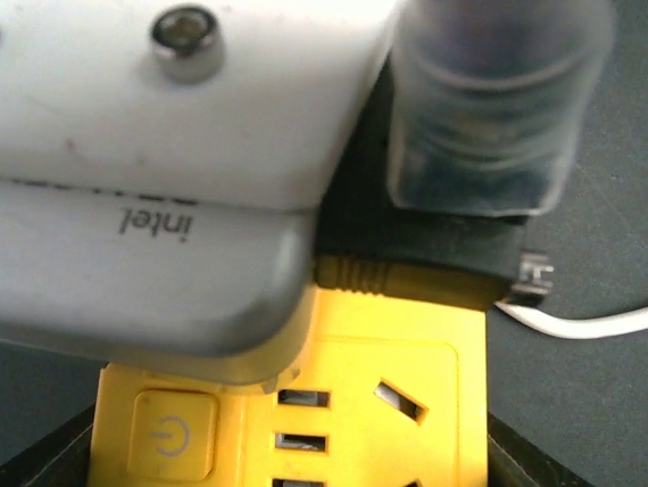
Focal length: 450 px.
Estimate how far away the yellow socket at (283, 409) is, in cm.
7.8
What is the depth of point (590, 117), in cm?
17.5
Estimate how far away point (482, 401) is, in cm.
7.5
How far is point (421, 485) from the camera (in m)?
0.072
